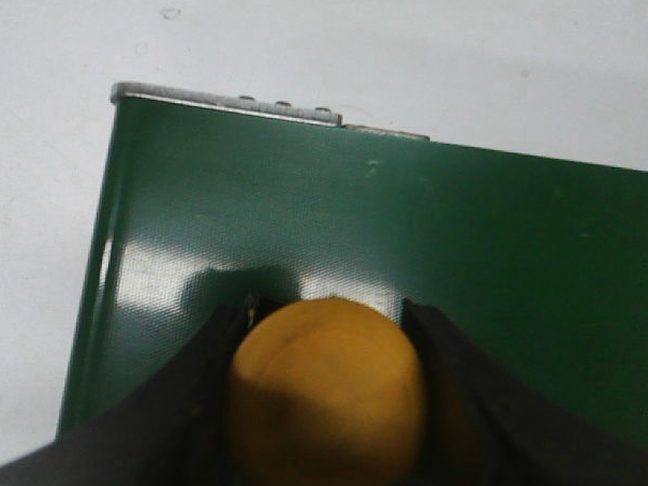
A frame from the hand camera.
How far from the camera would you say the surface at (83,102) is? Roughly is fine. 24 cm.
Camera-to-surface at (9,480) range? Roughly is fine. 6 cm.
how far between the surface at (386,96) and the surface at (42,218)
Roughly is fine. 17 cm.
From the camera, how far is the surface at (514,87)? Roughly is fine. 27 cm.
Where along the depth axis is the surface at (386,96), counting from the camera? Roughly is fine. 26 cm.
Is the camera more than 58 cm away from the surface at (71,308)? Nope.
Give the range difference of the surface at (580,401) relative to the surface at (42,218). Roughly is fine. -5 cm.
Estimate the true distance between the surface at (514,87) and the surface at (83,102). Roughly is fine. 21 cm.
